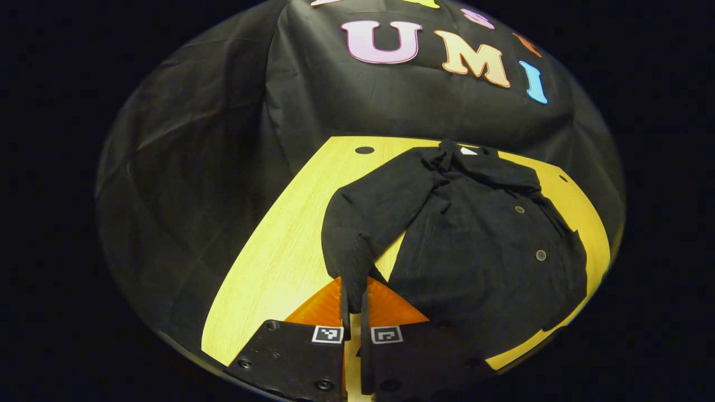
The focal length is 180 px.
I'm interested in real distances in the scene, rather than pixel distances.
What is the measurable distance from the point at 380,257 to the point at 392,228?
4.9cm

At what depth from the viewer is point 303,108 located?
1.952ft

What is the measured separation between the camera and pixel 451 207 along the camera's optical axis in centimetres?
24.4

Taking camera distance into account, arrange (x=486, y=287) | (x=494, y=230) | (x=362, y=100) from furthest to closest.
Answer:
(x=362, y=100) > (x=494, y=230) > (x=486, y=287)

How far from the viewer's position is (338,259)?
16.9cm

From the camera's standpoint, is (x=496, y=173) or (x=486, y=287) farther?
(x=496, y=173)

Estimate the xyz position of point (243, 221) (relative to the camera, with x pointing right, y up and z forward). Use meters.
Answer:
(-0.379, -0.070, 0.500)

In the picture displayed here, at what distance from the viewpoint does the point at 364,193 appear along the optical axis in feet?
0.903

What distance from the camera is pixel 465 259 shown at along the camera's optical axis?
0.174 m

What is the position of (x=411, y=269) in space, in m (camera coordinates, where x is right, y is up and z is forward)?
(0.060, -0.084, 0.175)

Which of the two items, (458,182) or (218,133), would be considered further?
(218,133)

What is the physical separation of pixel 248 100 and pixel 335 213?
563 mm

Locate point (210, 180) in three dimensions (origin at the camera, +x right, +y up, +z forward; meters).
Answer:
(-0.396, 0.070, 0.349)

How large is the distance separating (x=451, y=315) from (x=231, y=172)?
2.011ft

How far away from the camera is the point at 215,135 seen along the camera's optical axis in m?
0.332

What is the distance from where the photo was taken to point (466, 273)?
0.159 m

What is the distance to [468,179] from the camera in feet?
0.963

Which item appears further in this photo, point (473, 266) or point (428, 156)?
point (428, 156)

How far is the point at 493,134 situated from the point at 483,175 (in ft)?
1.561

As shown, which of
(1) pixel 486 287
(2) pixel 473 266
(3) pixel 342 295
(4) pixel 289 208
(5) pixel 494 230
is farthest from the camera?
(4) pixel 289 208

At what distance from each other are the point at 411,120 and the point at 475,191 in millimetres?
437

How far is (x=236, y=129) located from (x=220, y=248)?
0.415 metres

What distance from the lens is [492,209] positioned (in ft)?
0.754
